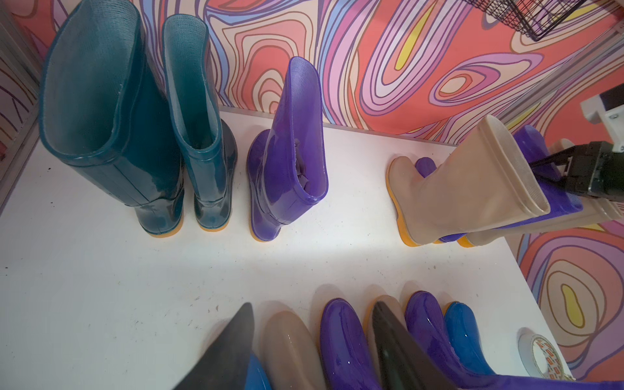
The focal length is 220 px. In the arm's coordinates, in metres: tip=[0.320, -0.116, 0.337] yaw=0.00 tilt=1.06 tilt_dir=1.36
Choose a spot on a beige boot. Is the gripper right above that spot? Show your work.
Beige boot: at (482, 191)
Where the gripper would land: (244, 329)
Offset right in the image ≈ 0.331 m
Offset up in the image ≈ 0.182 m
Image right, in the arm's axes = (cos(yaw), sin(yaw)) = (cos(0.00), sin(0.00)) = (1.000, 0.000)
Image up, in the arm's axes = (-sin(yaw), cos(yaw)) = (0.000, 1.000)
Move = offset right × image right + offset up × image up = 0.331 × (1.000, 0.000) + 0.182 × (0.000, 1.000) = (0.331, 0.182) m
Target = tip + move = (0.320, -0.116) + (0.331, 0.182) = (0.651, 0.066) m
Distance to move = √(0.331² + 0.182²) = 0.378 m
Lined up (within 0.02 m)? 0.378 ≥ 0.02, so no
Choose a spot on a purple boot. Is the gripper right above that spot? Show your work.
Purple boot: at (345, 355)
Where the gripper would land: (244, 329)
Offset right in the image ≈ 0.149 m
Offset up in the image ≈ -0.032 m
Image right, in the arm's axes = (cos(yaw), sin(yaw)) = (cos(0.00), sin(0.00)) = (1.000, 0.000)
Image up, in the arm's axes = (-sin(yaw), cos(yaw)) = (0.000, 1.000)
Move = offset right × image right + offset up × image up = 0.149 × (1.000, 0.000) + (-0.032) × (0.000, 1.000) = (0.149, -0.032) m
Target = tip + move = (0.320, -0.116) + (0.149, -0.032) = (0.469, -0.148) m
Distance to move = √(0.149² + (-0.032)²) = 0.152 m
Lined up (within 0.02 m)? 0.152 ≥ 0.02, so no
